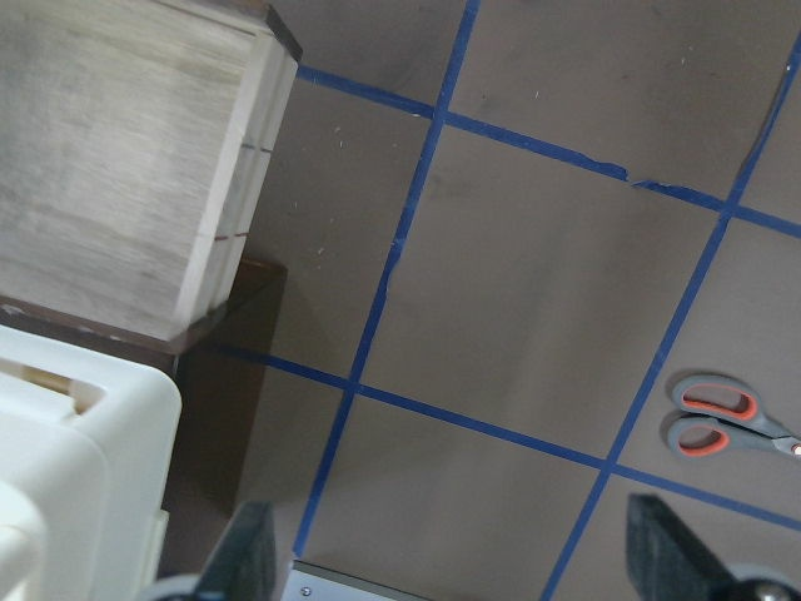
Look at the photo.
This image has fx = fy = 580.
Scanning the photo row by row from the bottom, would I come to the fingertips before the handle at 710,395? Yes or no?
Yes.
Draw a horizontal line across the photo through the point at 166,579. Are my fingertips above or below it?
The fingertips appear above the point at 166,579 in the photo.
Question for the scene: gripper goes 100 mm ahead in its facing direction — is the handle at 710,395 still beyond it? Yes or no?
yes
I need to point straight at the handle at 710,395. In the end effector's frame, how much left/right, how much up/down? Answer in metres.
Go 0.246 m right and 0.055 m down.
